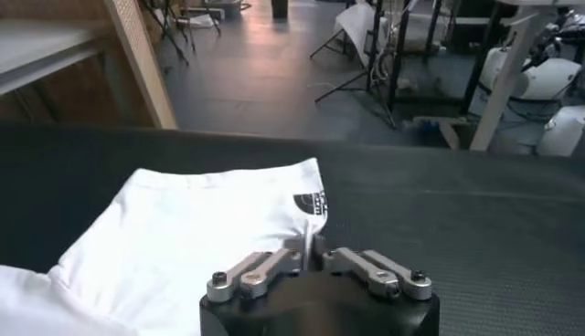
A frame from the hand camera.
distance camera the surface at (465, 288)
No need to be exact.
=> 0.2 m
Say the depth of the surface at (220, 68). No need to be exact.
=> 2.9 m
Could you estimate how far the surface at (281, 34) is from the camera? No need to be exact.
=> 3.7 m
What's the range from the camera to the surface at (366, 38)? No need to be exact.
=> 2.8 m
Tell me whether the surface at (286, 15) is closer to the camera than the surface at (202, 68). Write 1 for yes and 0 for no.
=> 0
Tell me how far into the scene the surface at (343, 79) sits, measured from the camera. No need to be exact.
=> 2.5 m
